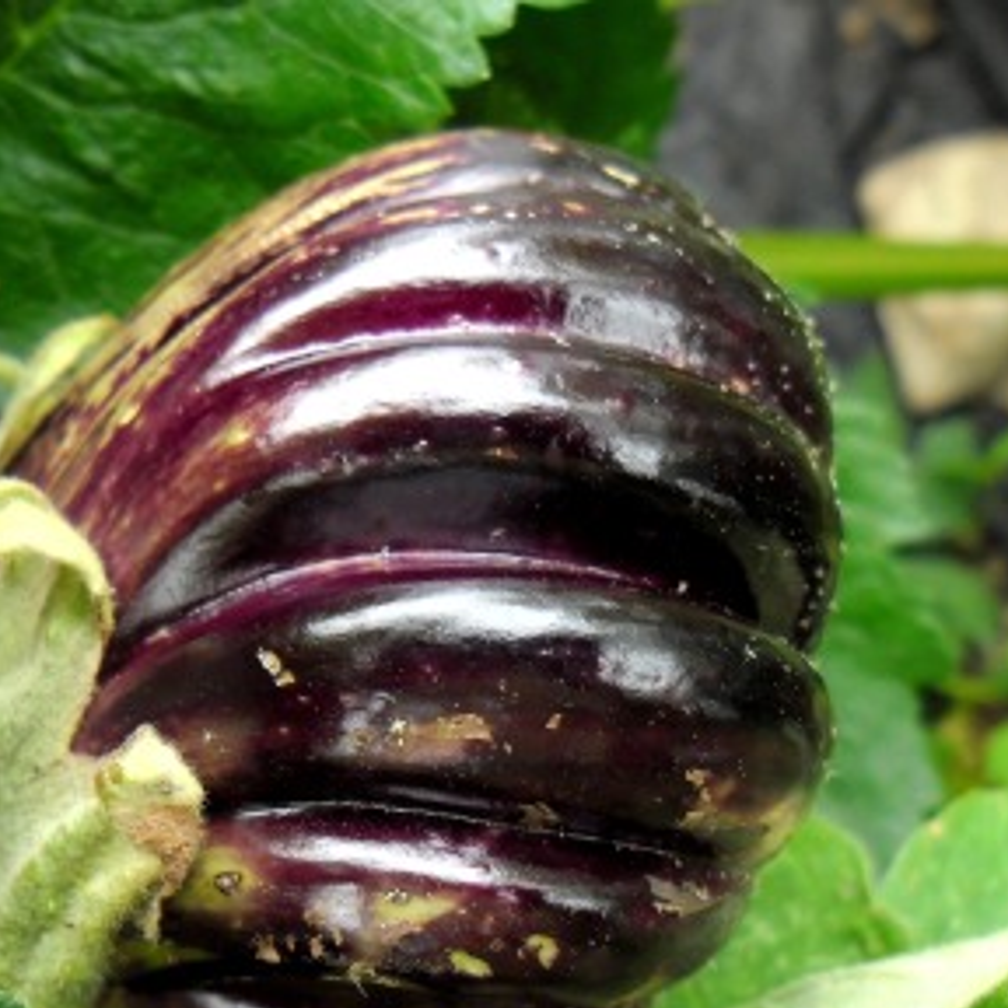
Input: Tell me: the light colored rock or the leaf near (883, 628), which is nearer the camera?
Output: leaf
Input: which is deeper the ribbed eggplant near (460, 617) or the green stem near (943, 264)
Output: green stem
